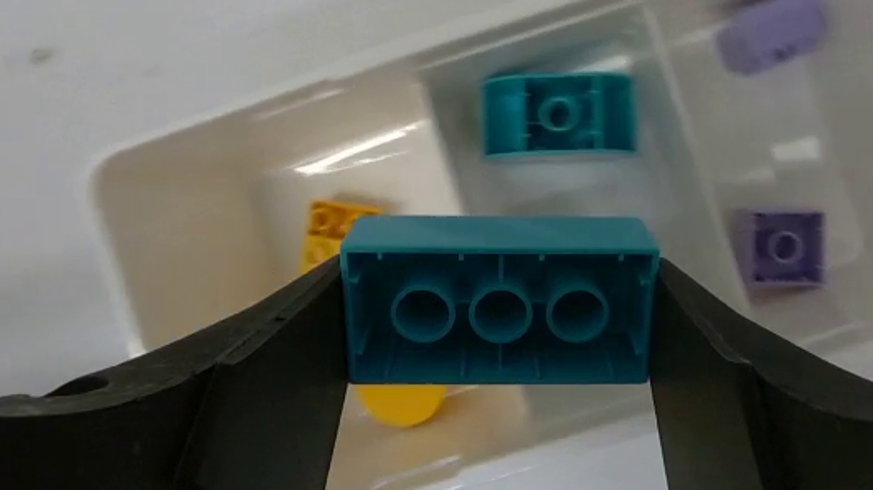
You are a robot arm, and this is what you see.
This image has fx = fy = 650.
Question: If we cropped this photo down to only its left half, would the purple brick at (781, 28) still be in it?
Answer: no

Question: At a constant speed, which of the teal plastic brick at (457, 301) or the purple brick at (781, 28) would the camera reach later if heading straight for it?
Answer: the purple brick

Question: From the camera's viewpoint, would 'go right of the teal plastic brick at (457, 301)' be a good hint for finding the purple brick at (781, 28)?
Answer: yes

